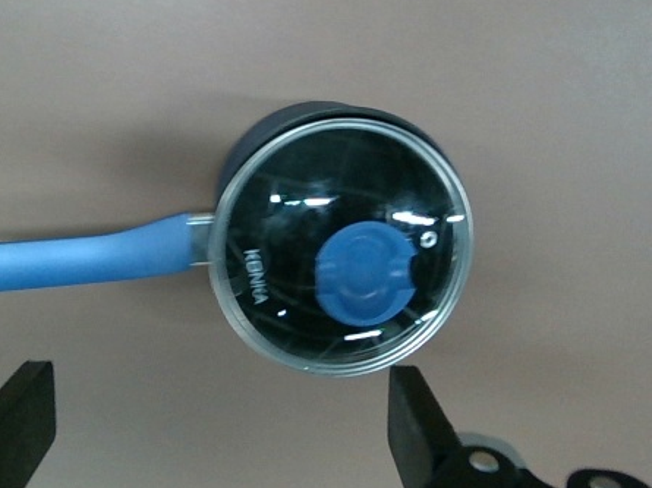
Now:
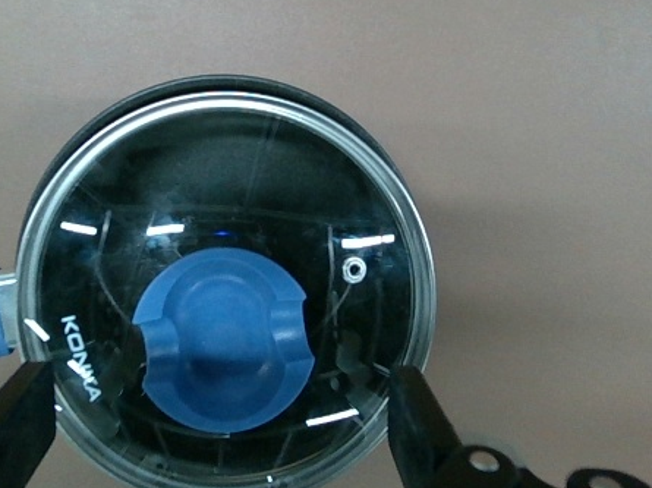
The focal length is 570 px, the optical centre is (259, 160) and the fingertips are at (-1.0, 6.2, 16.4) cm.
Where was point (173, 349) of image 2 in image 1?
[335, 275]
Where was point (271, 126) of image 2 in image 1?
[389, 144]
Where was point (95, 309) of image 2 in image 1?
[267, 247]
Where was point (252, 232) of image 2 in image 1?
[374, 209]
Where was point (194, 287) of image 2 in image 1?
[349, 242]
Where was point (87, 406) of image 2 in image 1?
[252, 307]
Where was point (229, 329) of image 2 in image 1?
[365, 268]
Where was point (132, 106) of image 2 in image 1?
[308, 120]
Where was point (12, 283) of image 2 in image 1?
[203, 223]
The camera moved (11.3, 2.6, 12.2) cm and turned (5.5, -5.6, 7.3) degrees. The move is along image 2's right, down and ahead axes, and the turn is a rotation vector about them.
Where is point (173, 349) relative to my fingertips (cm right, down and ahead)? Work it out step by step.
In image 1: (335, 275)
Lens distortion: small
Corrected for the turn = (335, 275) rotated by (-5.5, 5.6, -7.3) degrees = (413, 321)
Disparity in x = 413 − 173 = 240 px
Pixels from centre = 413 − 259 = 154 px
Depth = (focal length × move right − pixels from centre × move ahead) / disparity = (570 × 11.3 − 154 × 12.2) / 240 = (6441 − 1878.8) / 240 = 4562.2 / 240 = 19.0 cm
Right of the camera = (x − centre x) × depth / focal length = (173 − 259) × 19.0 / 570 = -2.9 cm
Down from the camera = (y − centre y) × depth / focal length = (349 − 160) × 19.0 / 570 = 6.3 cm
From the fingertips = (right, down, depth) − fingertips = (-2.9, 6.3, 19.0) − (-1.0, 6.2, 16.4) = (-1.9, 0.1, 2.6) cm
Would closing now pinch that exact spot? no
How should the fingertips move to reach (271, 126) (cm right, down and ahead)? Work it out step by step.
In image 1: (389, 144)
Lens distortion: small
Corrected for the turn = (389, 144) rotated by (-5.5, 5.6, -7.3) degrees = (449, 178)
Disparity in x = 449 − 271 = 178 px
Pixels from centre = 449 − 259 = 190 px
Depth = (focal length × move right − pixels from centre × move ahead) / disparity = (570 × 11.3 − 190 × 12.2) / 178 = (6441 − 2318) / 178 = 4123 / 178 = 23.2 cm
Right of the camera = (x − centre x) × depth / focal length = (271 − 259) × 23.2 / 570 = 0.5 cm
Down from the camera = (y − centre y) × depth / focal length = (126 − 160) × 23.2 / 570 = -1.4 cm
From the fingertips = (right, down, depth) − fingertips = (0.5, -1.4, 23.2) − (-1.0, 6.2, 16.4) = (1.5, -7.6, 6.8) cm
Would closing now pinch that exact spot? no
